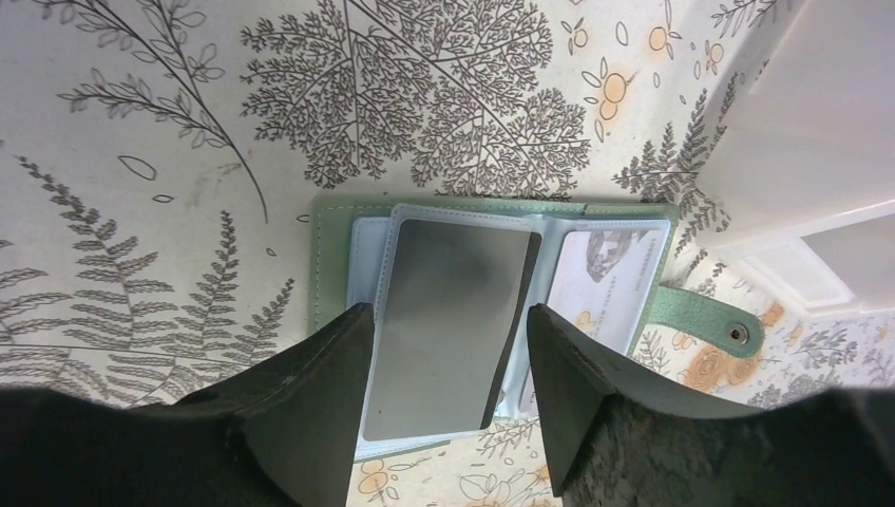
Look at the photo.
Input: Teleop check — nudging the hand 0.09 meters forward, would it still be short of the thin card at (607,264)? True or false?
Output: False.
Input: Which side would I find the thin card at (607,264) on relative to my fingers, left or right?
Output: Right.
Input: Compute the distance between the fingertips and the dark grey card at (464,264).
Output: Around 0.020 meters.
